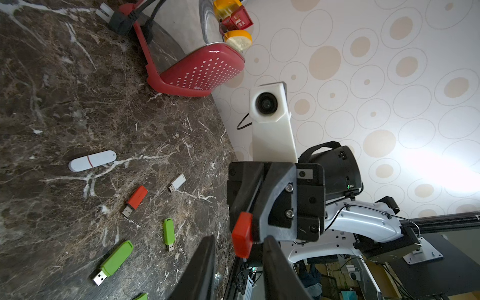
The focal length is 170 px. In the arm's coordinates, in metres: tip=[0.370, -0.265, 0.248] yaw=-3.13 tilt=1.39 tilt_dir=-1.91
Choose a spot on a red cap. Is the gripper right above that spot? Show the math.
Red cap: pixel (242, 240)
Where the gripper would land: (238, 245)
Error right in the image ≈ -0.007 m (measured in the arm's xy plane; from this camera angle, the point appears right of the landing spot)
Error up in the image ≈ 0.001 m
Image right, in the arm's axes = (cos(yaw), sin(yaw)) = (cos(-3.13), sin(-3.13)) = (-1.000, -0.012)
Image up, in the arm's axes = (-sin(yaw), cos(yaw)) = (0.012, -1.000)
Move = error right · image right + error up · image up = -0.007 · (-1.000, -0.012) + 0.001 · (0.012, -1.000) = (0.007, -0.001) m
Target = tip + move = (0.370, -0.265) + (0.007, -0.001) = (0.377, -0.266) m
Distance to move = √(0.007² + (-0.001)²) = 0.007 m
Lined up (within 0.02 m)? 0.007 < 0.02, so yes
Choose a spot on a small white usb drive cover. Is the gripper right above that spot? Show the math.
Small white usb drive cover: pixel (92, 160)
Where the gripper would land: (238, 245)
Error right in the image ≈ -0.023 m
Error up in the image ≈ 0.123 m
Image right, in the arm's axes = (cos(yaw), sin(yaw)) = (cos(-3.13), sin(-3.13)) = (-1.000, -0.012)
Image up, in the arm's axes = (-sin(yaw), cos(yaw)) = (0.012, -1.000)
Move = error right · image right + error up · image up = -0.023 · (-1.000, -0.012) + 0.123 · (0.012, -1.000) = (0.024, -0.123) m
Target = tip + move = (0.370, -0.265) + (0.024, -0.123) = (0.394, -0.388) m
Distance to move = √(0.024² + (-0.123)²) = 0.125 m
Lined up (within 0.02 m)? 0.125 ≥ 0.02, so no
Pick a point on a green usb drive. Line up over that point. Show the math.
Green usb drive: pixel (117, 257)
Where the gripper would land: (238, 245)
Error right in the image ≈ 0.065 m (measured in the arm's xy plane; from this camera angle, the point appears left of the landing spot)
Error up in the image ≈ 0.023 m (measured in the arm's xy plane; from this camera angle, the point appears below the landing spot)
Image right, in the arm's axes = (cos(yaw), sin(yaw)) = (cos(-3.13), sin(-3.13)) = (-1.000, -0.012)
Image up, in the arm's axes = (-sin(yaw), cos(yaw)) = (0.012, -1.000)
Move = error right · image right + error up · image up = 0.065 · (-1.000, -0.012) + 0.023 · (0.012, -1.000) = (-0.065, -0.024) m
Target = tip + move = (0.370, -0.265) + (-0.065, -0.024) = (0.305, -0.289) m
Distance to move = √((-0.065)² + (-0.024)²) = 0.069 m
Lined up before moving (within 0.02 m)? 0.069 ≥ 0.02, so no
